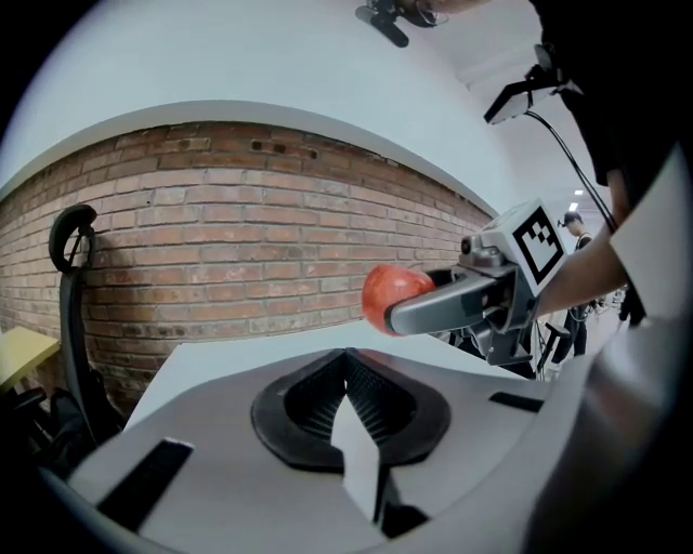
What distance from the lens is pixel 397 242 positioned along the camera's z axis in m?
0.708

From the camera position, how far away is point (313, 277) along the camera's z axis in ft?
1.791

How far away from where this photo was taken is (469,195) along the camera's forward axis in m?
0.864

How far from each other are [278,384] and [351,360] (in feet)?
0.155

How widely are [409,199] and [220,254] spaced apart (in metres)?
0.802

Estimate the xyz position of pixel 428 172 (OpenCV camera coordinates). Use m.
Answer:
(0.396, -0.499, 0.671)

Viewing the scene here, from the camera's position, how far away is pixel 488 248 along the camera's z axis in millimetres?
129

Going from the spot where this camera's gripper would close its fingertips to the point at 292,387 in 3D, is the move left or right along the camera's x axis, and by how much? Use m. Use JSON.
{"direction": "left", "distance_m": 0.032}

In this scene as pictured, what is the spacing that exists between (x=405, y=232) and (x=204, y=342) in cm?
89.2

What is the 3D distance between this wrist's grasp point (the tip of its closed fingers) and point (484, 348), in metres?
0.136

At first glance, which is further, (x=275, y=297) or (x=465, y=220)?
(x=465, y=220)

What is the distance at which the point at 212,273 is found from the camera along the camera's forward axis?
15.73 inches

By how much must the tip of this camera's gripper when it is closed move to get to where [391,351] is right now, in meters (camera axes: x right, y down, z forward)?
(0.126, 0.174, 0.343)

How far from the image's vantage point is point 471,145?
815mm

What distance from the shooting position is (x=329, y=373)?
9.0 cm

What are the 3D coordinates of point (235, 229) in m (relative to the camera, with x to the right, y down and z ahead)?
(-0.326, -0.133, 0.418)

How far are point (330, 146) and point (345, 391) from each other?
694mm

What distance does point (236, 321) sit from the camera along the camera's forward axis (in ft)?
1.452

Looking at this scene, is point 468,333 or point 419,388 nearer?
point 419,388

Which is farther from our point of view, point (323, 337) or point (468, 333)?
point (323, 337)

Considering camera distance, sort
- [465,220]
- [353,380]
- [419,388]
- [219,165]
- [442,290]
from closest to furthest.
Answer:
[419,388] < [353,380] < [442,290] < [219,165] < [465,220]

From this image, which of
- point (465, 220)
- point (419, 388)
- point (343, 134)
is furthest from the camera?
point (465, 220)

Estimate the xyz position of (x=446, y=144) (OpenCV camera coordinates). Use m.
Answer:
(0.527, -0.691, 0.646)

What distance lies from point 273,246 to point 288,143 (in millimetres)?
356

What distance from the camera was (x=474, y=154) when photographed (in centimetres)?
83.8

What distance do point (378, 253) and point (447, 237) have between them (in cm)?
58.0

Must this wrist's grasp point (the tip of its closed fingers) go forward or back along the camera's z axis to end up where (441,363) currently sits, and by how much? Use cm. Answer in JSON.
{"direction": "forward", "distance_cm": 25.7}
